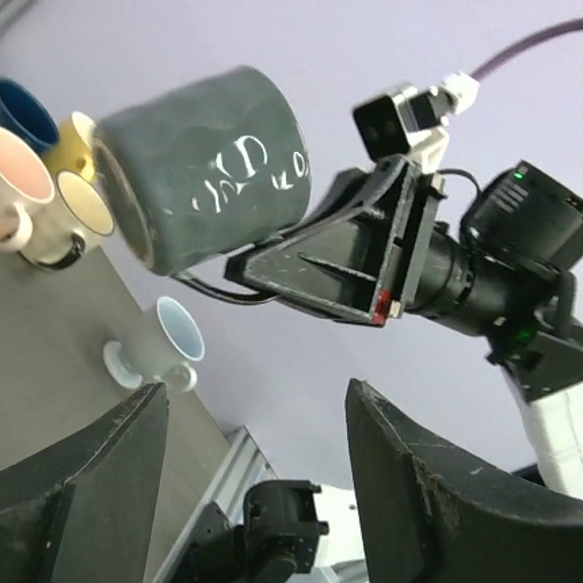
Q: If the camera moved only as far as the blue mug near x=7, y=105 is away, would it still fall short of the grey mug near x=204, y=168?
A: no
Q: Which edge should a side-to-side scan start from, right or left, if the blue mug near x=7, y=105 is meant to come after the grey mug near x=204, y=168?
A: right
Q: Which side of the blue mug near x=7, y=105 is the inner side, facing the grey mug near x=204, y=168, in the image, left or right?
A: right
Q: Moving at the same steady speed straight from the camera, which could the gripper reach first, the blue mug near x=7, y=105 or the grey mug near x=204, y=168?
A: the grey mug
